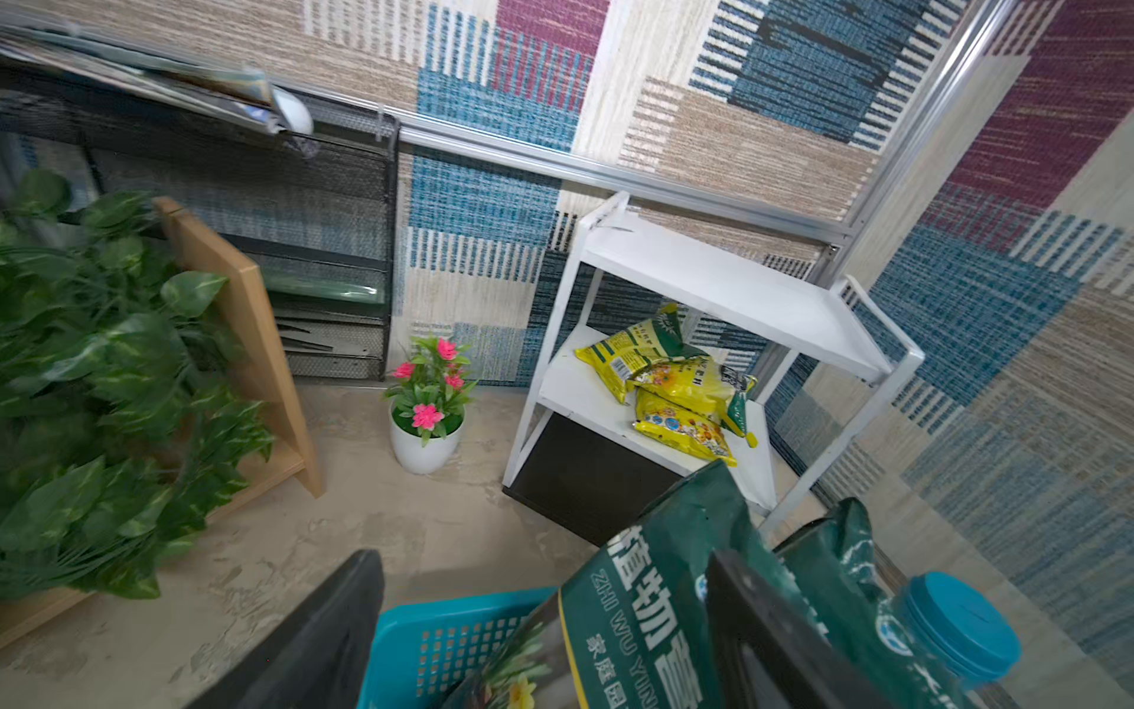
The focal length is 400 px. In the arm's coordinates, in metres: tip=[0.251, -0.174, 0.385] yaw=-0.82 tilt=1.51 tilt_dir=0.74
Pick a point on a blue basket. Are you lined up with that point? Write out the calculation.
Blue basket: at (434, 641)
Where the gripper would land if lowered vertically: below the image
Offset right in the image ~ -0.022 m
Offset up in the image ~ 0.110 m
Image right, in the arm's axes = (cos(yaw), sin(yaw)) = (cos(-0.82), sin(-0.82)) = (0.682, -0.731)
Image up, in the arm's axes = (-sin(yaw), cos(yaw)) = (0.731, 0.682)
Move = offset right * image right + offset up * image up = -0.022 * (0.682, -0.731) + 0.110 * (0.731, 0.682) = (0.065, 0.091) m
New position = tip + move = (0.251, -0.174) + (0.065, 0.091) = (0.316, -0.083) m
Distance to move = sqrt(0.065**2 + 0.091**2) = 0.112 m
Lined up (within 0.02 m)? 0.112 >= 0.02, so no
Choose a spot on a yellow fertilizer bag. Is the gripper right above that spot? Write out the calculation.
Yellow fertilizer bag: at (671, 424)
Where the gripper would land if lowered vertically: below the image
Offset right in the image ~ 0.183 m
Offset up in the image ~ 0.281 m
Image right, in the arm's axes = (cos(yaw), sin(yaw)) = (cos(-0.82), sin(-0.82)) = (0.682, -0.731)
Image up, in the arm's axes = (-sin(yaw), cos(yaw)) = (0.731, 0.682)
Move = offset right * image right + offset up * image up = 0.183 * (0.682, -0.731) + 0.281 * (0.731, 0.682) = (0.330, 0.058) m
New position = tip + move = (0.251, -0.174) + (0.330, 0.058) = (0.581, -0.116) m
Distance to move = sqrt(0.330**2 + 0.058**2) = 0.335 m
Lined up (within 0.02 m)? 0.335 >= 0.02, so no
